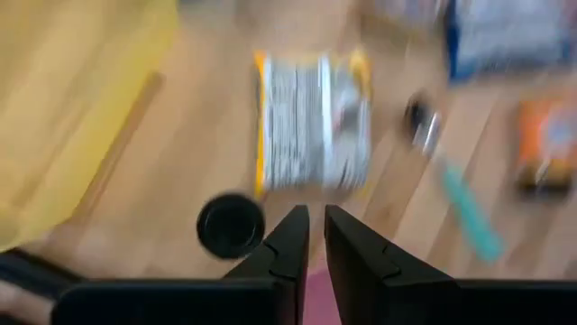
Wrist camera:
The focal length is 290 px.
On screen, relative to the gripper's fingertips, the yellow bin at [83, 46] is higher.
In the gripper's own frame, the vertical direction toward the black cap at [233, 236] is down.
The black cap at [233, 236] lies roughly 9.4 cm from the fingertips.
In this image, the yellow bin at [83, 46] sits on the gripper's left.
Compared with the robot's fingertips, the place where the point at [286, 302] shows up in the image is lower.
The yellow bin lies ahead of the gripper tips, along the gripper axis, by 20.0 cm.
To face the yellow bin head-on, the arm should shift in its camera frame up.
